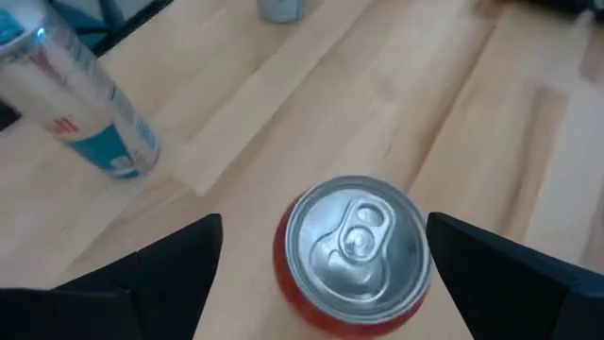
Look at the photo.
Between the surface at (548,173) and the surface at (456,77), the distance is 0.122 meters.
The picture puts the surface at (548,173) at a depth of 0.264 meters.
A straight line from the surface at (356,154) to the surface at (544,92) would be 0.208 meters long.
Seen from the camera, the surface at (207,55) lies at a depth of 0.320 meters.
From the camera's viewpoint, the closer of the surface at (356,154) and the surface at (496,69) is the surface at (356,154).
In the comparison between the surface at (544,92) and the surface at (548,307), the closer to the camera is the surface at (548,307).
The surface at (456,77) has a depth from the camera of 0.311 meters.
